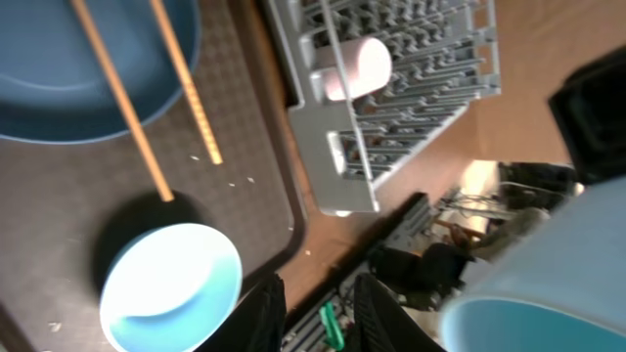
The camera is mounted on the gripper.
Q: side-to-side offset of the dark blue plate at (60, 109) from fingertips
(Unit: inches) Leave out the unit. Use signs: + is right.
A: -7.8
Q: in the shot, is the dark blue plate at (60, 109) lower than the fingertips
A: no
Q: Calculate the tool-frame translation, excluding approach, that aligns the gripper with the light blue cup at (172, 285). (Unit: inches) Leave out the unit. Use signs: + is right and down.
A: -5.6, 6.5
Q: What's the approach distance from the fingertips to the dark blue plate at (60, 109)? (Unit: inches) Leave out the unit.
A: 6.7
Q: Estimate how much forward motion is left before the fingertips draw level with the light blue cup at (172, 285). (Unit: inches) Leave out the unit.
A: 6.5
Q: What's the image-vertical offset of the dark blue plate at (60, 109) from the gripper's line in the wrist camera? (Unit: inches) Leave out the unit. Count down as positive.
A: -0.5
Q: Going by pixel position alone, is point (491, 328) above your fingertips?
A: no
